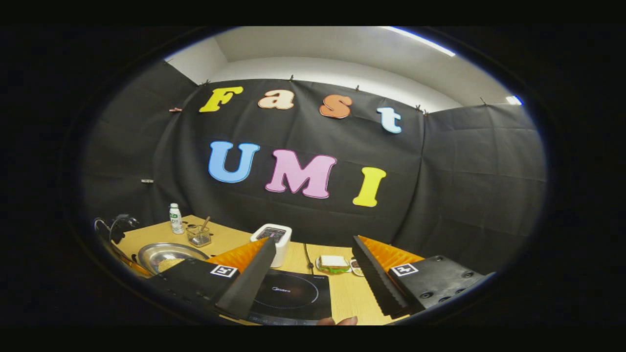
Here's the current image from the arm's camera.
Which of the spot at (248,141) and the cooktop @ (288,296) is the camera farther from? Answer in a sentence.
That's the spot at (248,141).
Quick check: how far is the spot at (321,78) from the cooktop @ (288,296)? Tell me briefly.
Approximately 126.7 centimeters.
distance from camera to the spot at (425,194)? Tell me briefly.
Approximately 72.8 centimeters.
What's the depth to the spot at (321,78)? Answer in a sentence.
I'd say 72.4 centimeters.
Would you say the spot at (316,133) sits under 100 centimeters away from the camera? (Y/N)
Y.
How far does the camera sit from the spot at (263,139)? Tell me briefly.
Somewhere near 74.3 centimeters.
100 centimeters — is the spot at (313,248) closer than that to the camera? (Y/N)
Y.
